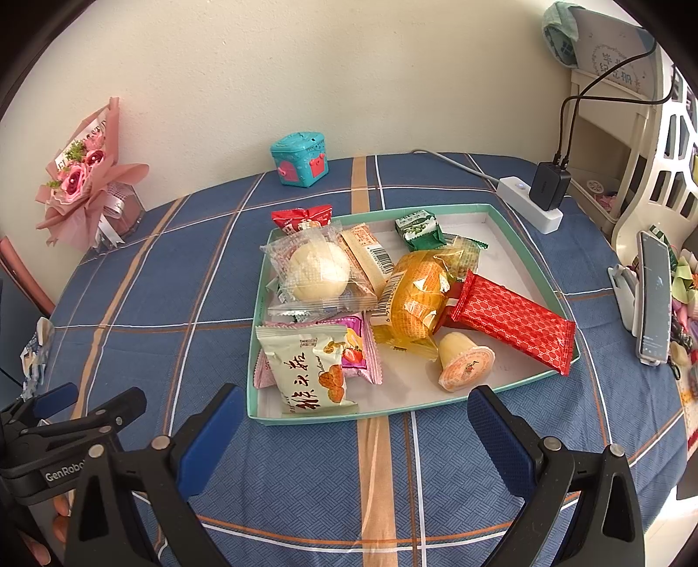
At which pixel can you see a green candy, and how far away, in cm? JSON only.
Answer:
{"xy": [417, 225], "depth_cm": 26.9}

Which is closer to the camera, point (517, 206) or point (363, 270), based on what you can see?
point (363, 270)

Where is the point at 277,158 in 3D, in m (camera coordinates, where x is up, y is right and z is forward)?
(0.258, -0.132, 0.399)

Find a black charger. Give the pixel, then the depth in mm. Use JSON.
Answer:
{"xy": [541, 196], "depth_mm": 290}

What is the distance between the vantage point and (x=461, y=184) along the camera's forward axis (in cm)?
39.1

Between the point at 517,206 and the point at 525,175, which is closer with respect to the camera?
the point at 517,206

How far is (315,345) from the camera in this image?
0.184m

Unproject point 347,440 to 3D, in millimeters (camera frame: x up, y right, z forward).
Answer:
(-105, -5, 195)

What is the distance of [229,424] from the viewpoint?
0.088m

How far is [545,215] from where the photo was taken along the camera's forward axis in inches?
11.62

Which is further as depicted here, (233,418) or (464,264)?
(464,264)

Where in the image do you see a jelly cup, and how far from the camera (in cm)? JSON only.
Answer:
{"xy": [465, 367], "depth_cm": 18.9}

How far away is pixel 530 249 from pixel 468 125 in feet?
1.084

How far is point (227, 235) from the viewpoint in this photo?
37.6cm

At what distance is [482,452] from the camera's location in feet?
0.568

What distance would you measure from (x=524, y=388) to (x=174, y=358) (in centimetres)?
36.4

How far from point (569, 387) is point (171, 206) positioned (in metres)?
0.786

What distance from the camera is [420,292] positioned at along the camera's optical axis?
0.207m

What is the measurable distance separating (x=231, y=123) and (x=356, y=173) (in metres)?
0.290

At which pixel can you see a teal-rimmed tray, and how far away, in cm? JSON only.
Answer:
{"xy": [501, 259], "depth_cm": 28.5}

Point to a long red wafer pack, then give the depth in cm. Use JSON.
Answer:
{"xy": [515, 323], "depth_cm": 19.5}

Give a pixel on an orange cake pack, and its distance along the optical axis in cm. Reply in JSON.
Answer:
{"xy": [415, 297], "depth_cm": 20.4}

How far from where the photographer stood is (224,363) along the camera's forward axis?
9.77 inches
